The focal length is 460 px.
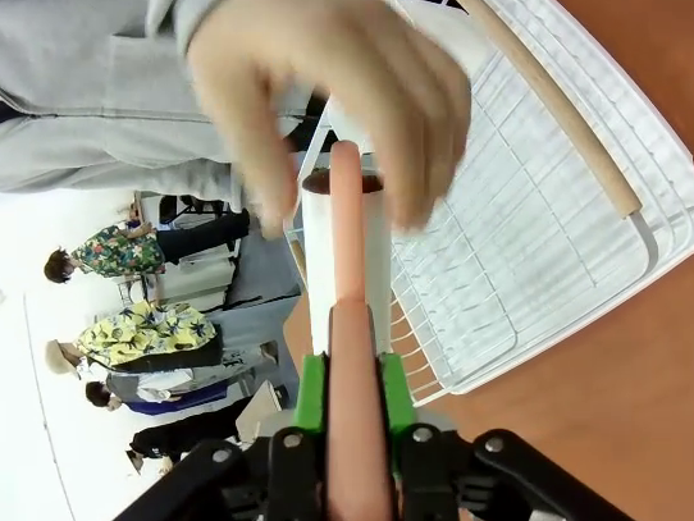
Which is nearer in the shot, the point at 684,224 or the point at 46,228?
the point at 684,224

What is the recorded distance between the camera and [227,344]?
261.1 centimetres

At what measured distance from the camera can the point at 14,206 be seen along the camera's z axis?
3878 mm

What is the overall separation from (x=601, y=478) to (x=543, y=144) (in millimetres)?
356

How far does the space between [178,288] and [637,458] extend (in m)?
5.112

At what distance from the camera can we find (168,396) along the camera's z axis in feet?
14.080

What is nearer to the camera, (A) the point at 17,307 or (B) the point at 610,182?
(B) the point at 610,182

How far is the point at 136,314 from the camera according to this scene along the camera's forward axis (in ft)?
7.687

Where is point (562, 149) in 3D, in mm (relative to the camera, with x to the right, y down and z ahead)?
(201, -105, 394)

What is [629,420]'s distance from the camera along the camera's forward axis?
0.371 m

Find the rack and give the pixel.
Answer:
(532, 233)

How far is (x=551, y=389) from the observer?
1.516 ft

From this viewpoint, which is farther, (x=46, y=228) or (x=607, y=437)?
(x=46, y=228)

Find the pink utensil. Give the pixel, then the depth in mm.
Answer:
(346,245), 177 mm

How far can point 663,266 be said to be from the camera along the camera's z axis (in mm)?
310

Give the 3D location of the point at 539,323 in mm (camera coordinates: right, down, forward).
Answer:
(204, 66, 460)

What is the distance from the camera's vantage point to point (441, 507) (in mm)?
86

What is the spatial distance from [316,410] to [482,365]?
0.470 metres

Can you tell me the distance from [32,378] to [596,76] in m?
5.823
